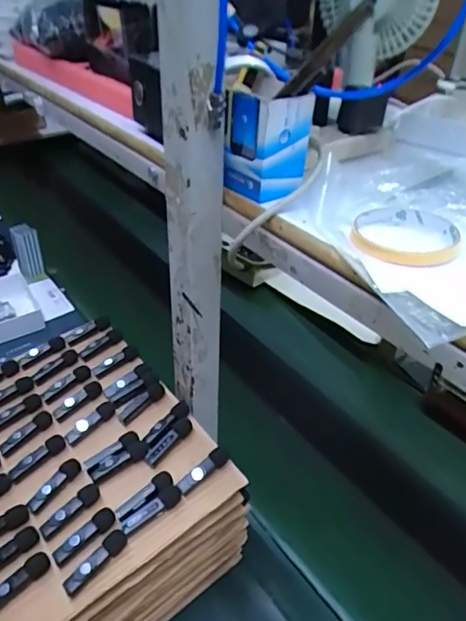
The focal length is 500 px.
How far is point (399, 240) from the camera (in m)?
0.389
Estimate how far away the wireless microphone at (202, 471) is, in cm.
53.4
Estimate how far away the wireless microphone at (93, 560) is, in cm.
46.9
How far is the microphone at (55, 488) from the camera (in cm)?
53.1
